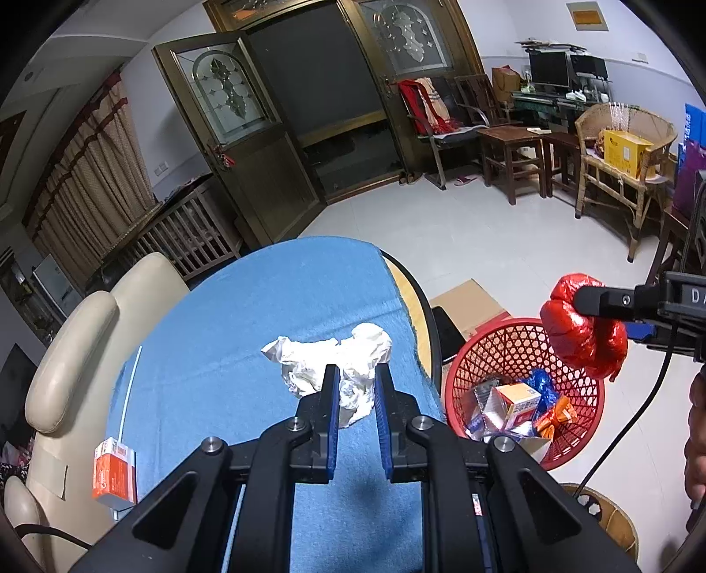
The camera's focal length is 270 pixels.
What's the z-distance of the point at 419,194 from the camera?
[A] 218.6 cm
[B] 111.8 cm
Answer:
[A] 218.6 cm
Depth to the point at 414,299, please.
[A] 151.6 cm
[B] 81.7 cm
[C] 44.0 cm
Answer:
[C] 44.0 cm
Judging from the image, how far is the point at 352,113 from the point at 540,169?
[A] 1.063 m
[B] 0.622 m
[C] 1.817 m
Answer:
[C] 1.817 m
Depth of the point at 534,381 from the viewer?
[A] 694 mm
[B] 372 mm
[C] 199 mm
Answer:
[B] 372 mm
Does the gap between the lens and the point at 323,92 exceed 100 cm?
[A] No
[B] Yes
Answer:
[B] Yes
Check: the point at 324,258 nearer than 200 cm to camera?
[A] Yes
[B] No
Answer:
[A] Yes
